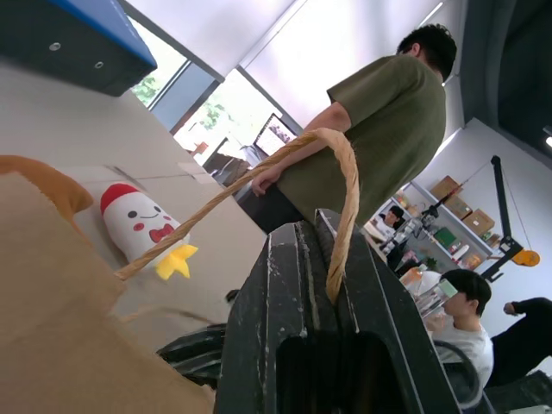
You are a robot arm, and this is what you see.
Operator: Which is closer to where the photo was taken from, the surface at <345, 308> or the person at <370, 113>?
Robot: surface at <345, 308>
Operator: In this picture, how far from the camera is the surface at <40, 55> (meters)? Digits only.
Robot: 0.417
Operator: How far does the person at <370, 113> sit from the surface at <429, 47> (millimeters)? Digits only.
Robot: 368
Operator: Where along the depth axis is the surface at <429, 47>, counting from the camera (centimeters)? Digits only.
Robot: 113.4
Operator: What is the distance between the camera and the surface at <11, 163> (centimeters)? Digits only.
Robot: 25.2
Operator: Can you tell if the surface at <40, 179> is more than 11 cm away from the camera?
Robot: Yes.
